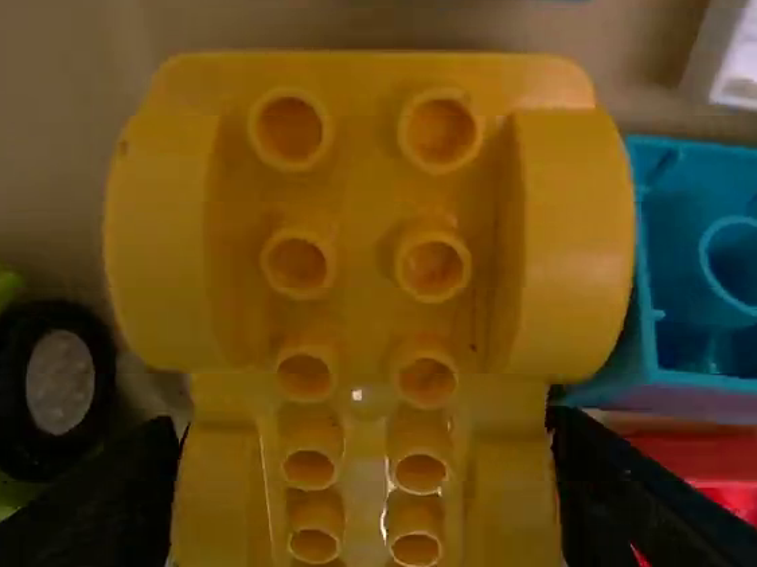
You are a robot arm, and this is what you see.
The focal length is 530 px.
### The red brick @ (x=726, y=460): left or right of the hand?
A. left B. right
B

